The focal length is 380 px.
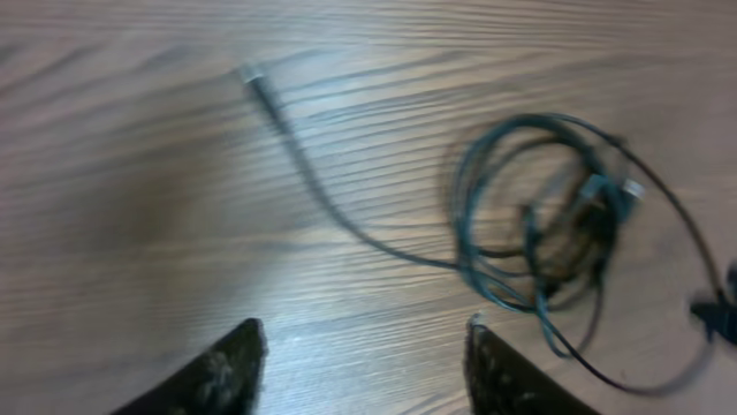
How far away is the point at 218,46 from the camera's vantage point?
0.227 meters

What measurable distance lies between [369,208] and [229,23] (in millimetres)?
149

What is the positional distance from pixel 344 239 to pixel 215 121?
0.384ft

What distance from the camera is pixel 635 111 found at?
333mm

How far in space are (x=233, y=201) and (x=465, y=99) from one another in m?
0.183

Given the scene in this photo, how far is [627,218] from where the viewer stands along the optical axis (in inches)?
13.82

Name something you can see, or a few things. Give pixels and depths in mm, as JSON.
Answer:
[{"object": "small plug", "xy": [256, 78], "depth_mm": 237}, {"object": "coil", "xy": [541, 219], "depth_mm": 324}]

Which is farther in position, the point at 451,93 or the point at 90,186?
the point at 451,93

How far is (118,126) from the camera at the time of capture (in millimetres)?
220

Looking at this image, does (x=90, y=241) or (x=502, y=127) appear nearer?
(x=90, y=241)

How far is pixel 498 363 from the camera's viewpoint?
73 mm

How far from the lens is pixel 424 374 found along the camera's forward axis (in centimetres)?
31.8

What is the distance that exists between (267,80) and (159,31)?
6.5cm

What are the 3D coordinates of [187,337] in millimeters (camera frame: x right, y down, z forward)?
(-125, 88, 254)

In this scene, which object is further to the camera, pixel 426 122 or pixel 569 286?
pixel 569 286

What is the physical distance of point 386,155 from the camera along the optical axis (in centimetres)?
27.2

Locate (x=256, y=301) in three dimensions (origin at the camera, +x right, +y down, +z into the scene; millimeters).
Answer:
(-80, 66, 263)

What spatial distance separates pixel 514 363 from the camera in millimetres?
70
